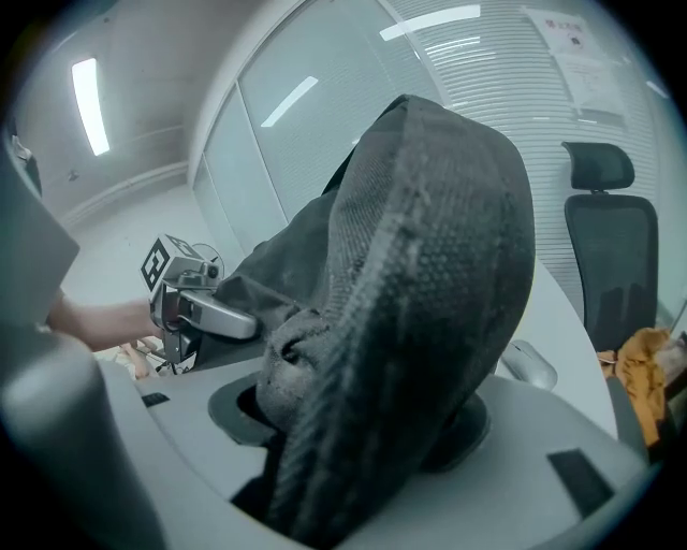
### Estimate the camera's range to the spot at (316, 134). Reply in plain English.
About 66.8 centimeters from the camera.

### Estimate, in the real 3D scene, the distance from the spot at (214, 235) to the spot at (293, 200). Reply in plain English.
They're about 214.6 centimeters apart.

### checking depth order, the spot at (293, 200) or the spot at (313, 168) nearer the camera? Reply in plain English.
The spot at (313, 168) is in front.

